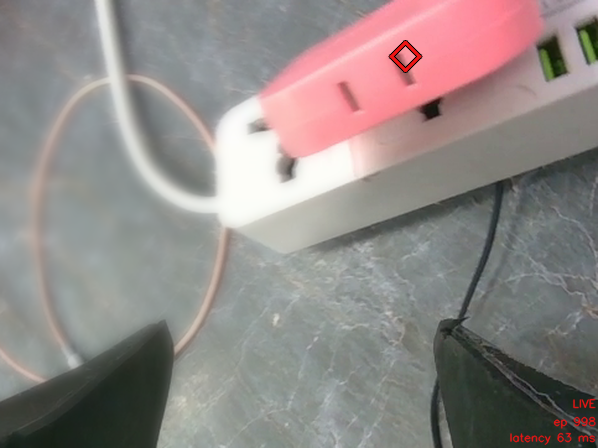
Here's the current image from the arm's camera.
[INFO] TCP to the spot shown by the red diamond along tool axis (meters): 0.019
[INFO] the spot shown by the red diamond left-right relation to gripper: right
